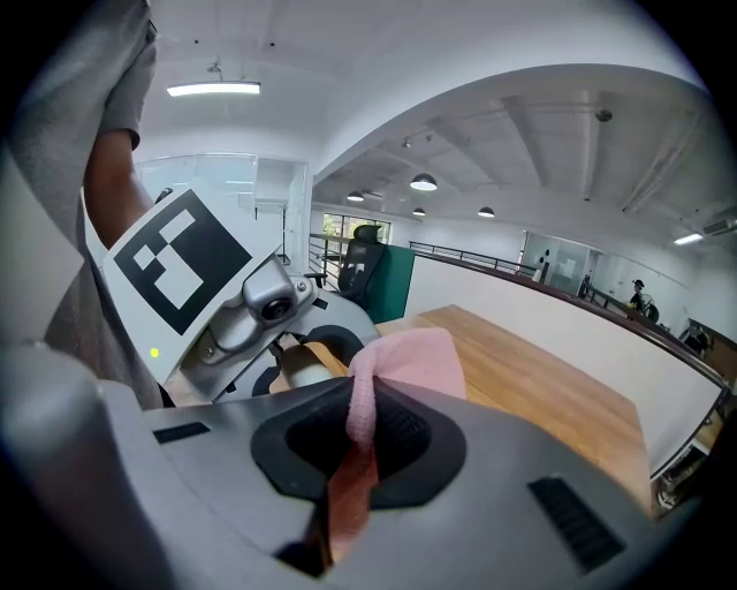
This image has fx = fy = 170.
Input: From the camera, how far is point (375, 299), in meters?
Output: About 1.550 meters from the camera.
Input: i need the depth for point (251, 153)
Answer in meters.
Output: 2.134 meters, roughly.
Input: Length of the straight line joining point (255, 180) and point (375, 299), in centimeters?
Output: The distance is about 297.1 centimeters.
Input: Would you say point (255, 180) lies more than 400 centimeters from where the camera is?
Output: no
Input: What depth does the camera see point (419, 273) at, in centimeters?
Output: Looks like 111.2 centimeters.
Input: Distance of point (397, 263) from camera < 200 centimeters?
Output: yes
